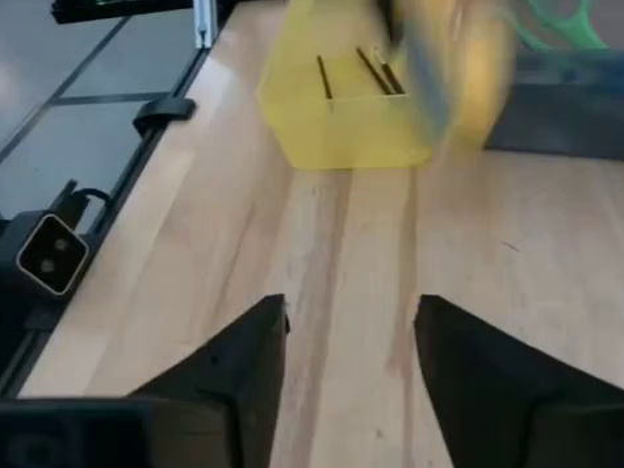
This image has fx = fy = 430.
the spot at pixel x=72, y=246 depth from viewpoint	29 cm.
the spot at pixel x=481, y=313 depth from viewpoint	24 cm.
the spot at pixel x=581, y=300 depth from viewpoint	23 cm.
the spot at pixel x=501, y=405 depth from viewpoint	7 cm.
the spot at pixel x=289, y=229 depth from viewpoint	30 cm.
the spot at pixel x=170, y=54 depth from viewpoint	232 cm.
